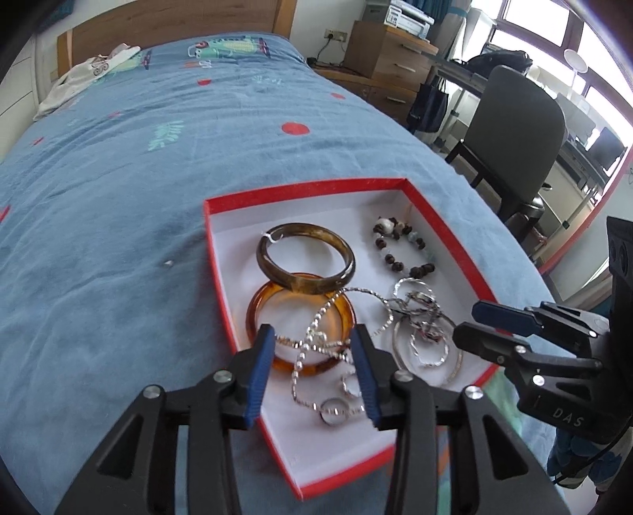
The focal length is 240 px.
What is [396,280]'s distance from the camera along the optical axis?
204 mm

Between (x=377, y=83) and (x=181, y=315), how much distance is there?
1683mm

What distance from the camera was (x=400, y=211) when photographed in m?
0.245

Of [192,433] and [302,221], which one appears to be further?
[302,221]

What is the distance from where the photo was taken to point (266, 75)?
0.542 m

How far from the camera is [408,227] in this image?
235mm

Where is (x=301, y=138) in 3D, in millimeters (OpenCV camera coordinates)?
(-17, -184, 315)

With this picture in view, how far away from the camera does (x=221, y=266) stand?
7.04 inches

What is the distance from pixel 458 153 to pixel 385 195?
92.4 centimetres

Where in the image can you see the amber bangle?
[261, 313]

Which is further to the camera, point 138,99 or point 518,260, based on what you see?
point 138,99

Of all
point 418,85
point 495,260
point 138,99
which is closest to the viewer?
point 495,260

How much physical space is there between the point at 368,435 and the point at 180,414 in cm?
12.6

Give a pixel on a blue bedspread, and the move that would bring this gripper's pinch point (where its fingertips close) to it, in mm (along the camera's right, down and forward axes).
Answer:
(119, 178), offset (-232, -139, 76)

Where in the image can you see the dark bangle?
(305,258)

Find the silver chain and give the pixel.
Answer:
(317, 337)

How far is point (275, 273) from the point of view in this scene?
0.162 metres

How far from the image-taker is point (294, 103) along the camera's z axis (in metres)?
0.412

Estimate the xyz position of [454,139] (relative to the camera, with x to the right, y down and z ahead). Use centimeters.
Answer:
(103.0, -92.9, 137.5)

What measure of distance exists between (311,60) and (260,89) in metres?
1.188

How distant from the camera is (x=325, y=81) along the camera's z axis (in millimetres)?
643
